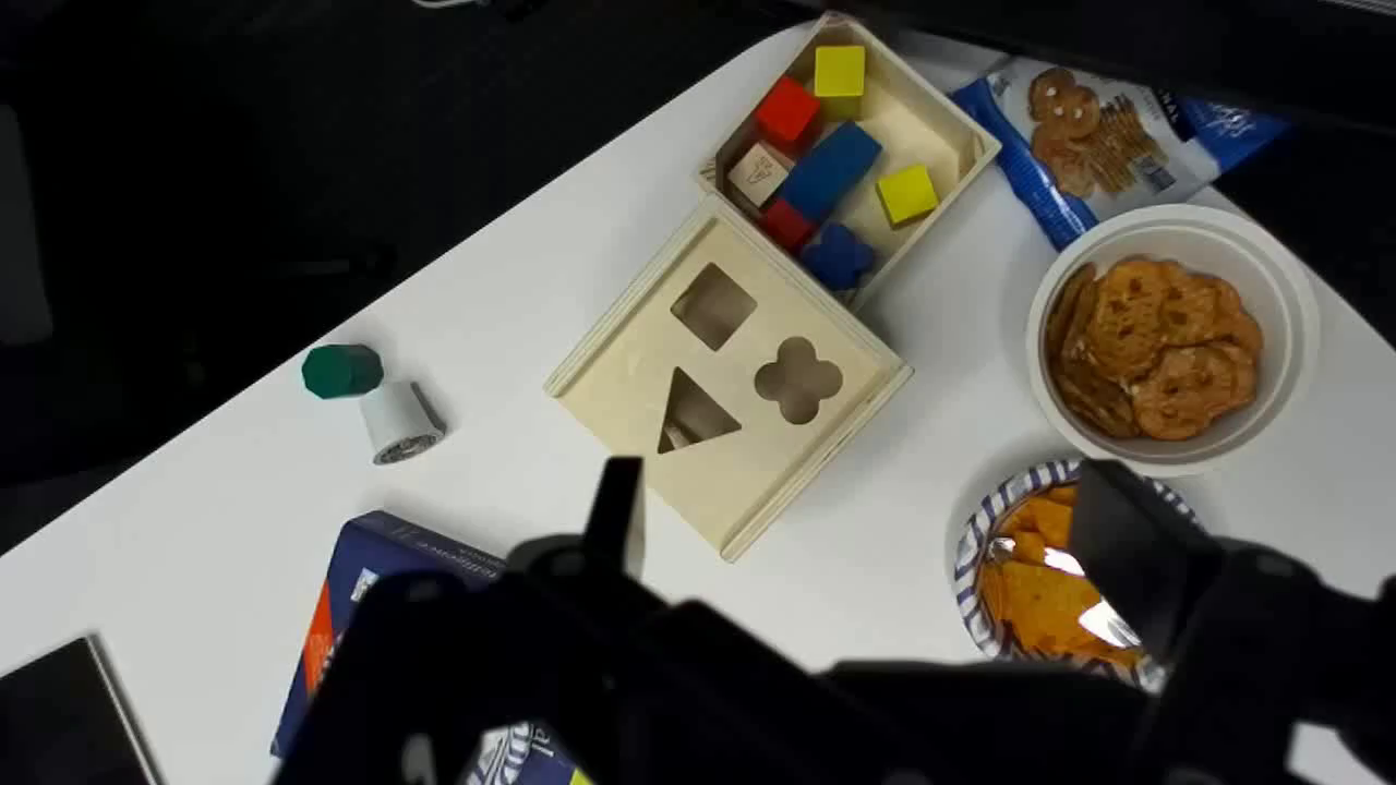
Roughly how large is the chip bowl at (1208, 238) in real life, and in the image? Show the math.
Actual span: about 15.5 cm
Opposite edges: (1059, 430), (1278, 242)
Apparent span = sqrt((1278 - 1059)^2 + (430 - 242)^2) = 289 px
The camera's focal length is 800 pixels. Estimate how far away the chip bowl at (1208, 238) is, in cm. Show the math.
Depth = focal length * actual span / apparent span = 800 * 15.5 / 289 = 42.9 cm
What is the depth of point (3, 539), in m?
1.422
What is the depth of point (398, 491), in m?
0.609
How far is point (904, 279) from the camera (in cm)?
52.8
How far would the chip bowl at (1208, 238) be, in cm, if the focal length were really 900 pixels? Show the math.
Depth = focal length * actual span / apparent span = 900 * 15.5 / 289 = 48.3 cm
